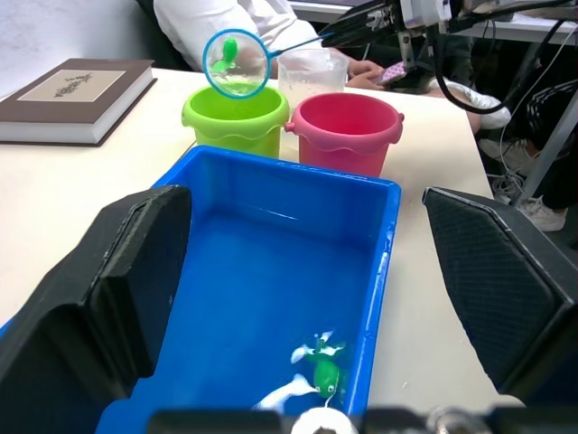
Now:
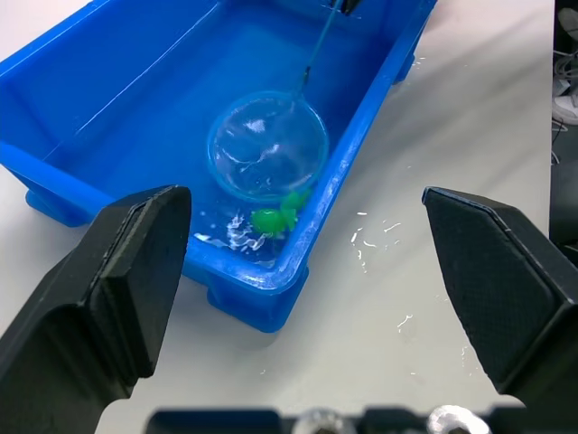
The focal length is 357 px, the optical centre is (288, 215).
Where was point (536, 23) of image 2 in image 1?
[470, 175]
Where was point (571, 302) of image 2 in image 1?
on the gripper
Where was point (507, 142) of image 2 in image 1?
hidden
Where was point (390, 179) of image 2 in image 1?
[376, 372]
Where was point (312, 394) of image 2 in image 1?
out of view
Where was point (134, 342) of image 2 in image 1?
on the gripper
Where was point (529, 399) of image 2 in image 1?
on the gripper
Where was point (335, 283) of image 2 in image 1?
out of view
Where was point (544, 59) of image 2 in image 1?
hidden
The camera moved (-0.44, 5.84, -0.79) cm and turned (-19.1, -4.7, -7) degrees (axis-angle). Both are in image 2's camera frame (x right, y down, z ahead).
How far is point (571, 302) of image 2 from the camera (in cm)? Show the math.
Same point in image 1: it moves with the camera, so can't triangulate
Estimated depth ≈ 5.4 cm
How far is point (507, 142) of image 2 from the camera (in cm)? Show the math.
Same point in image 1: hidden, so can't triangulate
Estimated depth ≈ 29.9 cm
